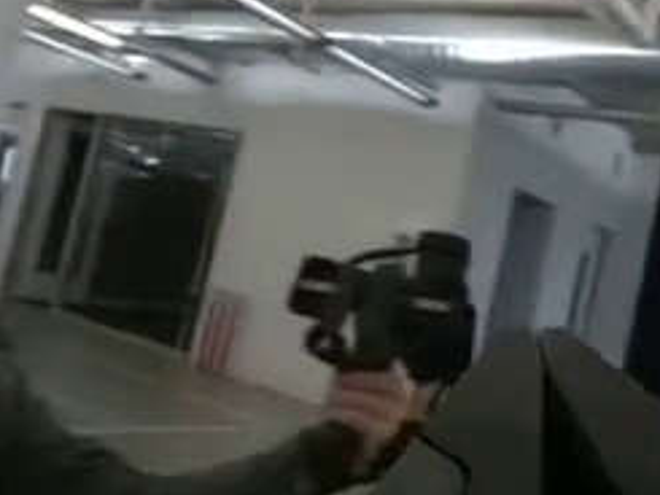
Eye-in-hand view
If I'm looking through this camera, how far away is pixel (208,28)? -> Maybe 628.4 cm.
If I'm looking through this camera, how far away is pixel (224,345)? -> Maybe 640.2 cm.
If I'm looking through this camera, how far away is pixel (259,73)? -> Maybe 658.7 cm.
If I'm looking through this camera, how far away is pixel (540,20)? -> Maybe 518.2 cm.
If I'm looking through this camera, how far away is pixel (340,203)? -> Maybe 631.6 cm.
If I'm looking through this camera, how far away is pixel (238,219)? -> Maybe 650.8 cm.
